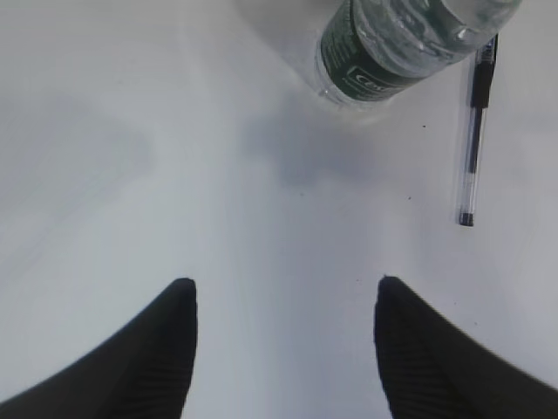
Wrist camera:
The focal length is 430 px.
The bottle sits 131 millimetres from the gripper's fingertips.
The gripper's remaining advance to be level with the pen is 217 millimetres.
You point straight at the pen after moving 142 millimetres to the right and 48 millimetres up.
